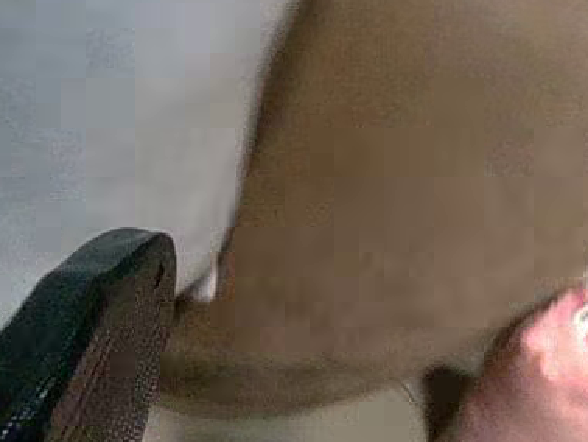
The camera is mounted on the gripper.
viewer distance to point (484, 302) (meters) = 0.490
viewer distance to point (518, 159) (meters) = 0.511
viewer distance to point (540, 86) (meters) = 0.548
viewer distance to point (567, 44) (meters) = 0.584
